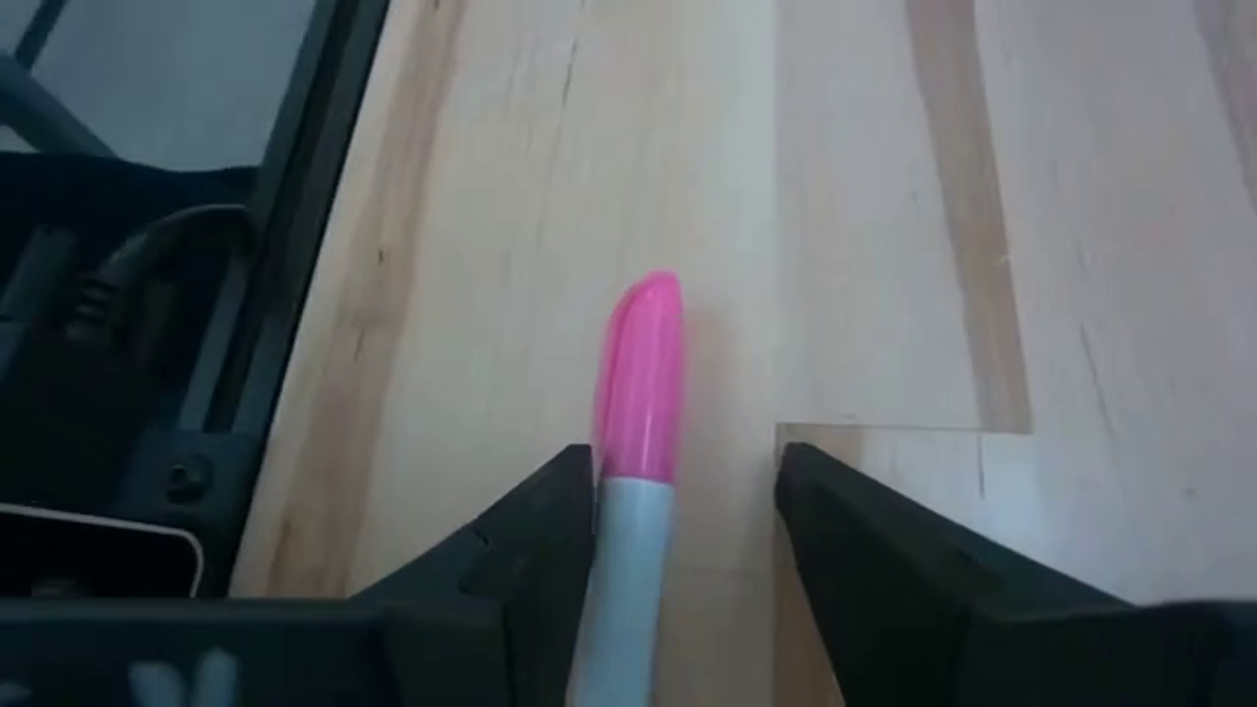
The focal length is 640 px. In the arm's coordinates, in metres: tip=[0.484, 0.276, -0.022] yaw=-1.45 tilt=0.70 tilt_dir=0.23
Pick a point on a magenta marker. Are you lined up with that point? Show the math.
Magenta marker: pixel (643, 354)
Going straight down, the gripper lands at: (691, 463)
Error right in the picture ≈ -0.007 m
Error up in the picture ≈ 0.010 m
Picture right, in the arm's axes = (cos(yaw), sin(yaw)) = (cos(-1.45), sin(-1.45)) = (0.121, -0.993)
Picture up, in the arm's axes = (-sin(yaw), cos(yaw)) = (0.993, 0.121)
Move = error right * picture right + error up * picture up = -0.007 * (0.121, -0.993) + 0.010 * (0.993, 0.121) = (0.009, 0.008) m
New position = tip + move = (0.484, 0.276) + (0.009, 0.008) = (0.493, 0.284) m
Length of the move = sqrt(0.009^2 + 0.008^2) = 0.012 m
Lined up (within 0.02 m)? 0.012 < 0.02, so yes
